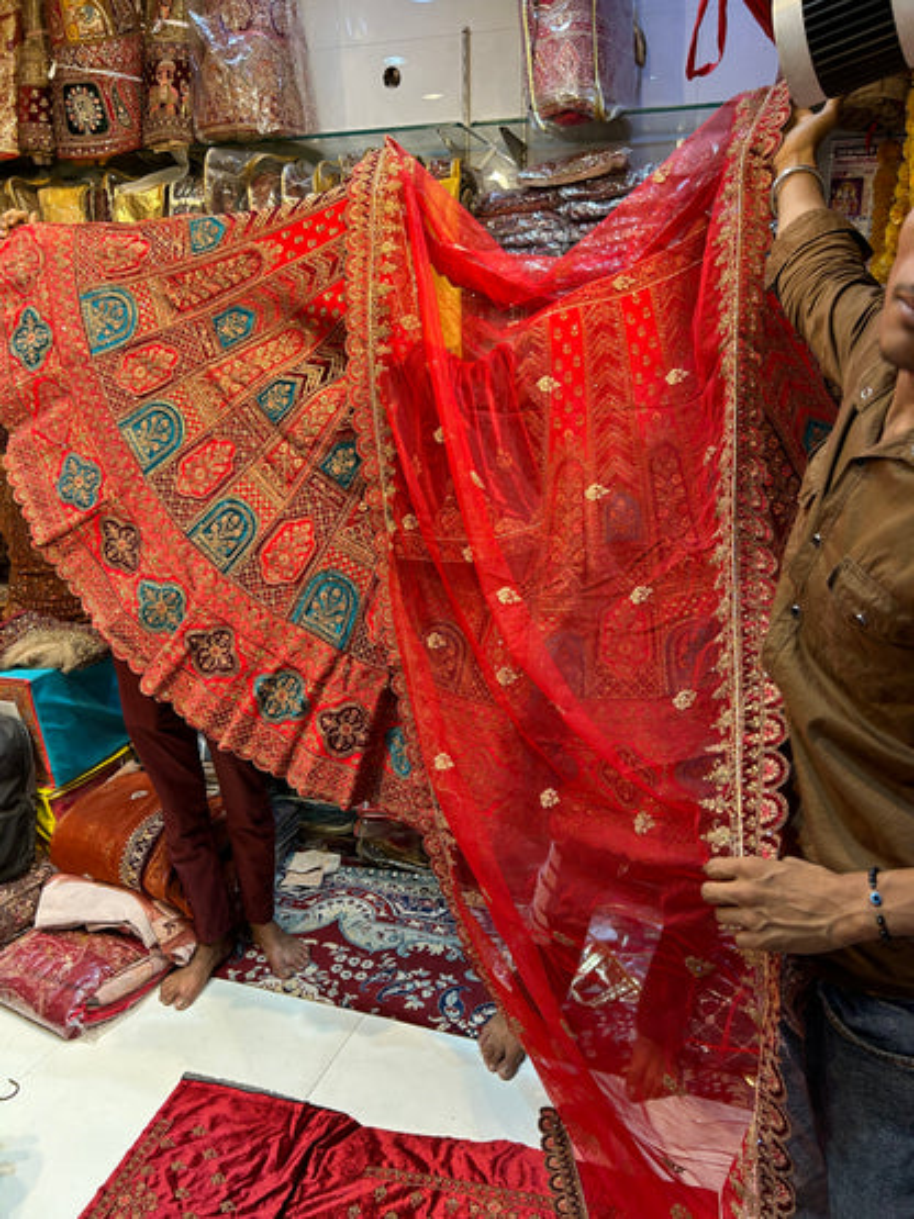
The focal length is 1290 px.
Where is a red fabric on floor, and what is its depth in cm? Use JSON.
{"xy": [315, 1165], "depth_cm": 199.7}
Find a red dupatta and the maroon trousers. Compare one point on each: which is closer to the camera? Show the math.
Red dupatta: at (596, 627), depth ≈ 166.9 cm
Maroon trousers: at (194, 813), depth ≈ 235.1 cm
Compare the depths: 166.9 < 235.1
Closer to the camera: red dupatta
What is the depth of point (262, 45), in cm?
245.6
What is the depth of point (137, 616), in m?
2.049
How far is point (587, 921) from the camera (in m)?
1.698
